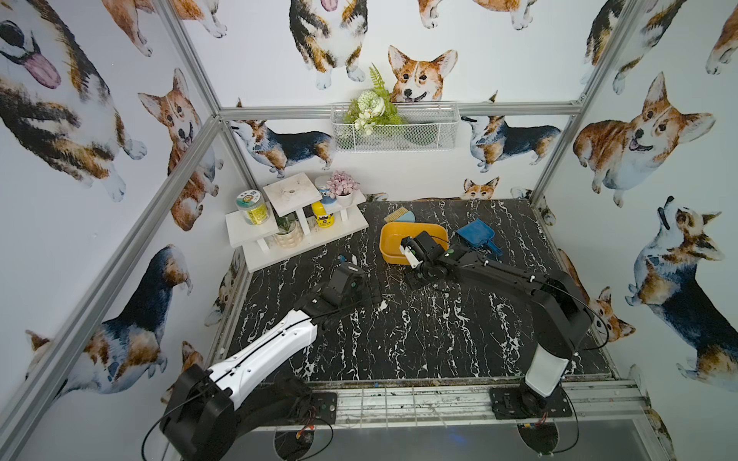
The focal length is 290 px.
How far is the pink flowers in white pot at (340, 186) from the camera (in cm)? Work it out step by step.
Actual span ≈ 9.5 cm
Opposite edges: (328, 179), (352, 194)
Span in pixels = √((352 - 328)² + (194 - 179)²) = 28 px
Distance from the camera = focal length · actual span / span in pixels = 290 · 9.5 / 28 = 98.4 cm
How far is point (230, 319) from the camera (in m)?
0.941
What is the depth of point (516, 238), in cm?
111.9
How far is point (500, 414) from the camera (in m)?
0.737
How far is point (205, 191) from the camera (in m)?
0.878
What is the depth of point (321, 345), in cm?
86.1
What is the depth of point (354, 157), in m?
1.113
